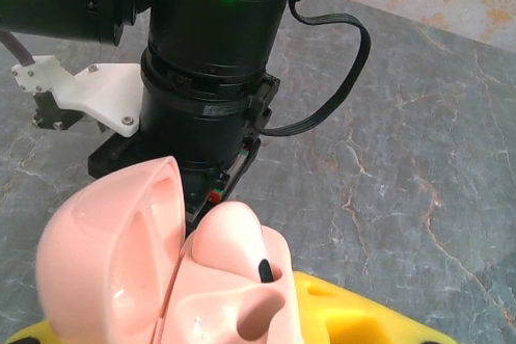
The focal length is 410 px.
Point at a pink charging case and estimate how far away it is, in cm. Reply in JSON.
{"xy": [129, 300], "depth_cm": 5.9}
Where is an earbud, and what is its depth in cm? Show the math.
Pixel: (228, 243)
Endpoints: (229, 271), (249, 207)
Apparent span = √((249 - 229)² + (271 - 207)²) = 67 px
True span ≈ 1.3 cm
Distance from the camera = focal length × true span / apparent span = 410 × 1.3 / 67 = 8.0 cm
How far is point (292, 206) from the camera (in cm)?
32.8
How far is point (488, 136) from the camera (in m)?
0.414
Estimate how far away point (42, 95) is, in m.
0.230
